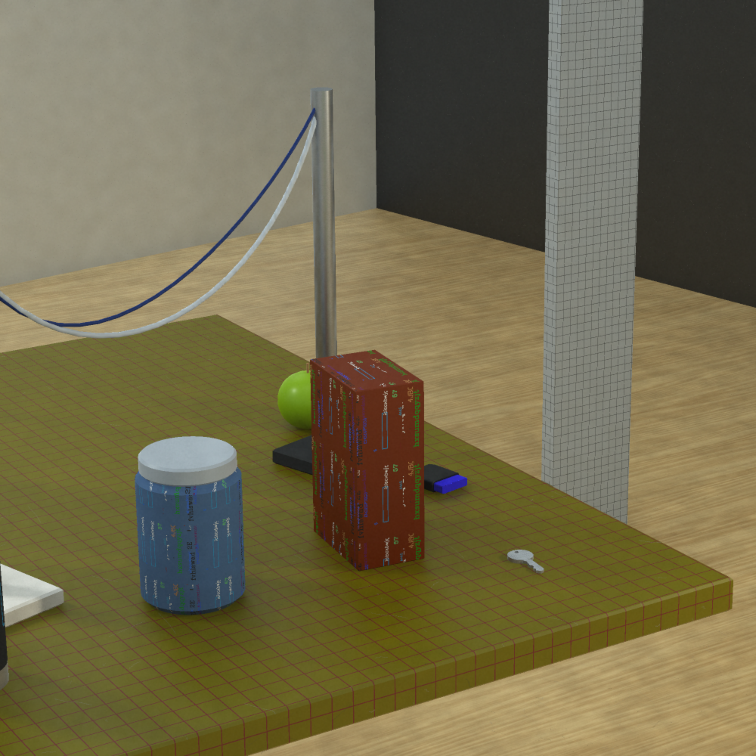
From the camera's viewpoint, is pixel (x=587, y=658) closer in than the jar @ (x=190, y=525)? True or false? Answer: False.
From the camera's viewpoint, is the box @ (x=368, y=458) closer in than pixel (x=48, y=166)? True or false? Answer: True.
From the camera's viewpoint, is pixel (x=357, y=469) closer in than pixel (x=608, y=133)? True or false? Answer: True.
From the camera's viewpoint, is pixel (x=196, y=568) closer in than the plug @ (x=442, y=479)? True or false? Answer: True.
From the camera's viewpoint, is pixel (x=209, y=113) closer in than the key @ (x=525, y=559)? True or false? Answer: False.
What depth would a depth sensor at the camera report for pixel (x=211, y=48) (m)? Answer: About 5.20 metres from the camera.
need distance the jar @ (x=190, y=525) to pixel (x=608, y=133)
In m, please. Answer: About 1.78 metres, straight-line.
